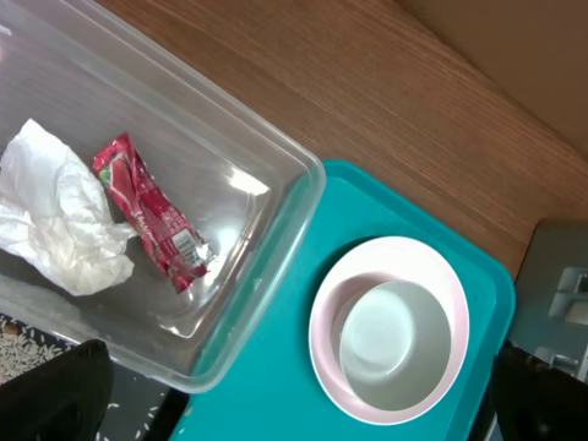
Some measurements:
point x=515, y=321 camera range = 45 cm
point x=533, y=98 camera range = 48 cm
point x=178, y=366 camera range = 34 cm
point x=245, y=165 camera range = 38 cm
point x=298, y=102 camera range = 41 cm
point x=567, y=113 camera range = 48 cm
